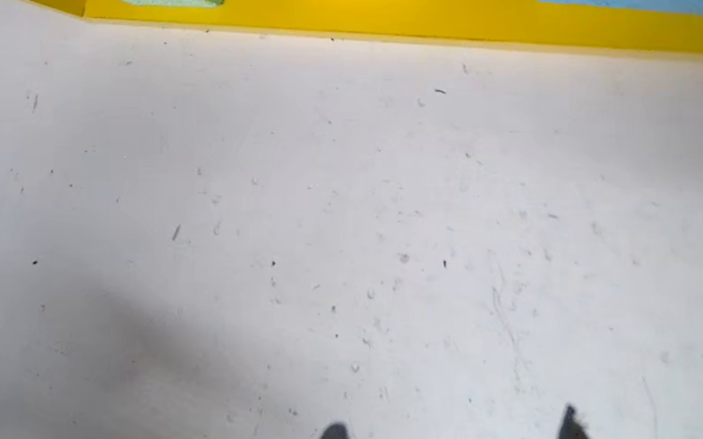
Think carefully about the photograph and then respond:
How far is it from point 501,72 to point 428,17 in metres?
0.04

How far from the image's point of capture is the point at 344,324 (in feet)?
0.91

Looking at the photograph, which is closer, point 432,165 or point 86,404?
point 432,165

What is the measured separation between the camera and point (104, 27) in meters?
0.39

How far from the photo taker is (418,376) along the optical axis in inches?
10.08

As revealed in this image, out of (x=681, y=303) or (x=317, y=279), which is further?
(x=317, y=279)

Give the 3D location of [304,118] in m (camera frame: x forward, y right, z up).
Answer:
(0.295, -0.021, 0.047)

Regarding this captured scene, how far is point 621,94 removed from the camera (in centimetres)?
20.9

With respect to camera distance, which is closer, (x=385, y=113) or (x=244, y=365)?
(x=385, y=113)

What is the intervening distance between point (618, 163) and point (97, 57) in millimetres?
318

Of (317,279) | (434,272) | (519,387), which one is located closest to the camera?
(519,387)

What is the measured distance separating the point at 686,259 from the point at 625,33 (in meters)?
0.08

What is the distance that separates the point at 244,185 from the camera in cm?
31.5

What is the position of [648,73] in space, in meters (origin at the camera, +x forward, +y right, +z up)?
(0.204, 0.110, 0.050)

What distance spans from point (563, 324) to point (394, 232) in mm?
79

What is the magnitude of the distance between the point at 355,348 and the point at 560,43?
0.15 meters

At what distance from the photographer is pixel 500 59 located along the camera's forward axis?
0.24m

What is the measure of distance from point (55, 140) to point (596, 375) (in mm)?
346

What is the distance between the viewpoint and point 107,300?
0.37 m

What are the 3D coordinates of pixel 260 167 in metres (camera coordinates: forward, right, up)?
(0.310, -0.043, 0.026)

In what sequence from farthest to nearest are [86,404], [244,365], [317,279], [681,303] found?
[86,404]
[244,365]
[317,279]
[681,303]

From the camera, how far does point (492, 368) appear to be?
238mm

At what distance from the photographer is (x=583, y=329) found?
218 millimetres
